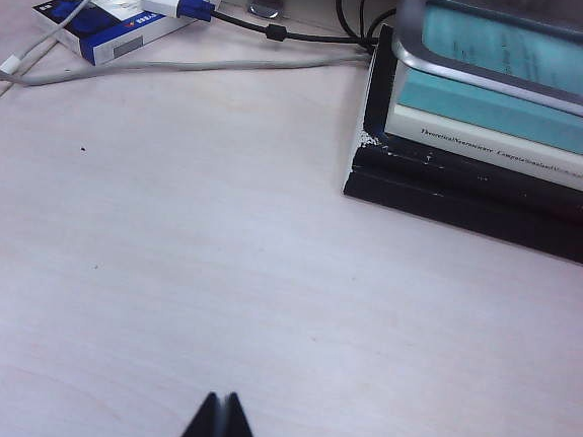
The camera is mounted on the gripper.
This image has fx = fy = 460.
The forward offset of the stacked books at (487, 141) from the gripper's fingertips along the tool axis is 29.2 centimeters.
The arm's lateral step to align the jaws with the stacked books at (487, 141) is 18.2 centimeters right.
